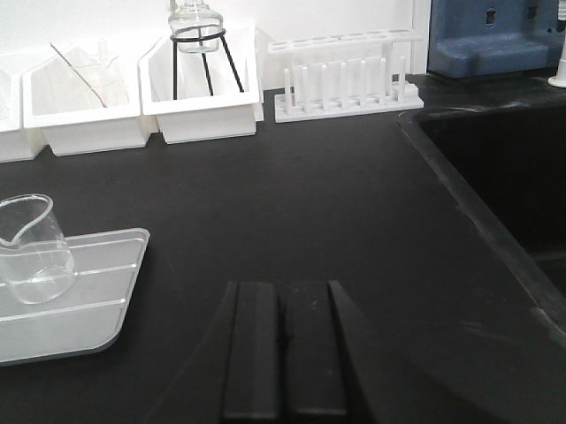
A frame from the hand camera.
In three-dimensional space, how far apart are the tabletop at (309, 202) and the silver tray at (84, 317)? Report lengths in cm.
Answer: Looks like 23.4 centimeters.
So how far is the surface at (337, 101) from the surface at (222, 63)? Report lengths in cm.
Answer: I'd say 21.0 centimeters.
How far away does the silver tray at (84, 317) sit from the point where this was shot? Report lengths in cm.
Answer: Approximately 33.7 centimeters.
